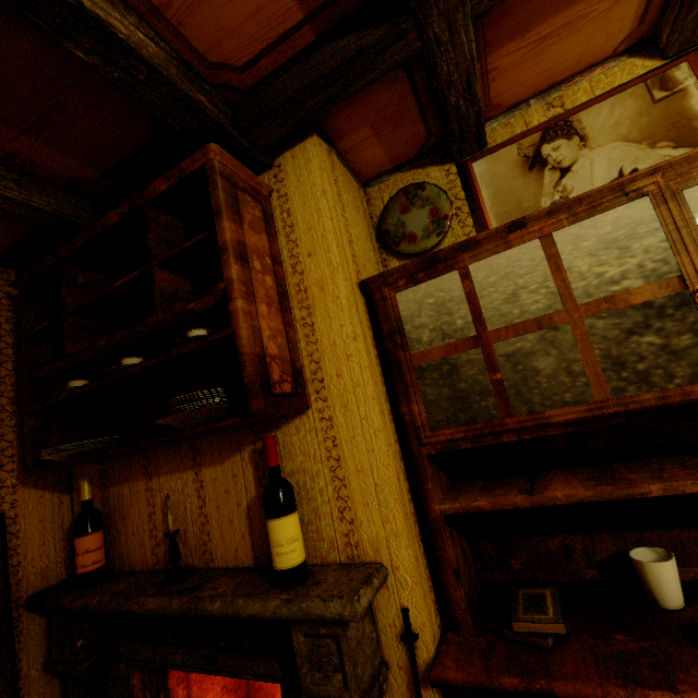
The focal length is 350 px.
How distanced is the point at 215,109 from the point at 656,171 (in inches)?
54.8

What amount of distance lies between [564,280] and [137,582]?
1976mm

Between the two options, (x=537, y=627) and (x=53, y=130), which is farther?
(x=53, y=130)

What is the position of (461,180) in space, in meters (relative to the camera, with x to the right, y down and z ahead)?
(0.55, -0.82, 1.70)

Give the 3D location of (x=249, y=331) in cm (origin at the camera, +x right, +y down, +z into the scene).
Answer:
(-32, -6, 111)

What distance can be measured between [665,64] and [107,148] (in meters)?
2.23

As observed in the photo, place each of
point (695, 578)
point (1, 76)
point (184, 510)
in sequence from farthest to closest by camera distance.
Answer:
point (184, 510) → point (695, 578) → point (1, 76)

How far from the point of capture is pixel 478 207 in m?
1.64

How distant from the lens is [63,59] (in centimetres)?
106

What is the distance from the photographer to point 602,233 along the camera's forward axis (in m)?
1.00

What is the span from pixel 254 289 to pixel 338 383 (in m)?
0.44

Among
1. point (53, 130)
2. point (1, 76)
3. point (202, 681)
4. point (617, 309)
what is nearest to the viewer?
point (617, 309)

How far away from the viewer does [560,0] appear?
120 cm

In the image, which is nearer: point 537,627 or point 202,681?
point 537,627

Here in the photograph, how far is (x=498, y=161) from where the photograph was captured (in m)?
1.62

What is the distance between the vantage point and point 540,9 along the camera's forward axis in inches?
47.8

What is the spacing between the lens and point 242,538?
54.4 inches

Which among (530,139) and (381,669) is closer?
(381,669)

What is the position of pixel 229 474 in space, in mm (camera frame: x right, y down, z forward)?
(-493, 520, 1439)

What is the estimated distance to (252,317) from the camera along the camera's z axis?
1147mm

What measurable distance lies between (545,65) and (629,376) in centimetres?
134

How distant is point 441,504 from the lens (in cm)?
119

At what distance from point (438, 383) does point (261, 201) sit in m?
1.00
